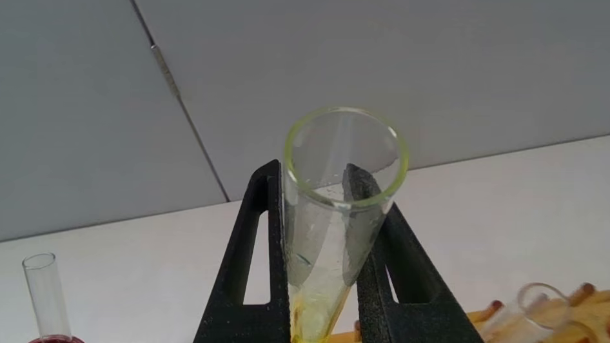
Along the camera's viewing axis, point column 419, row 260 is ninety-four millimetres out.
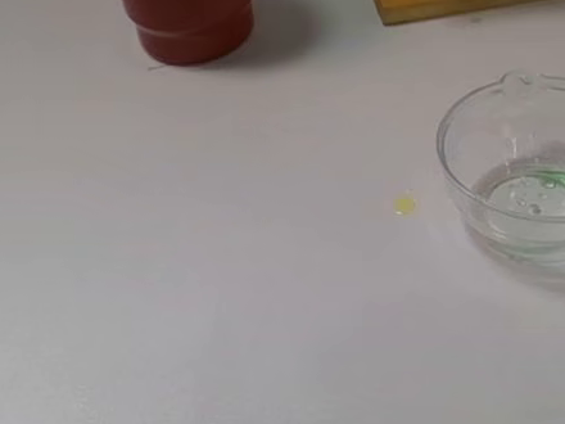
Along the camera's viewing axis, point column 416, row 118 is four hundred thirty-six millimetres out.
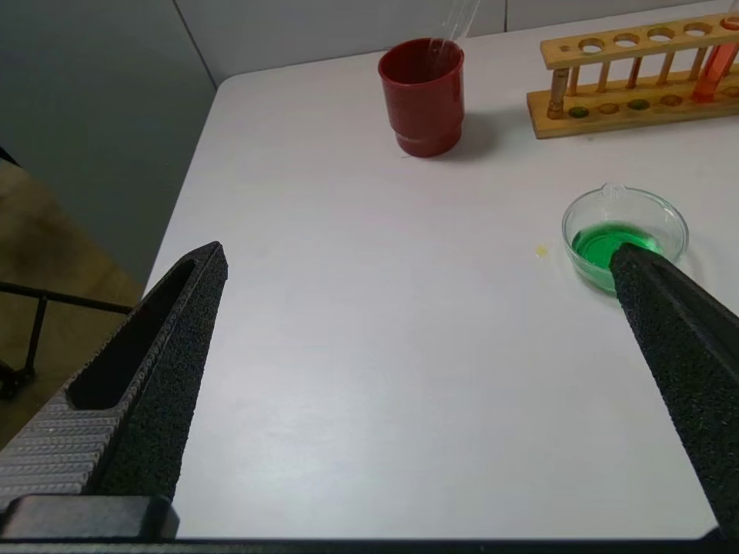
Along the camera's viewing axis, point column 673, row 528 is two hundred eighty-seven millimetres out.
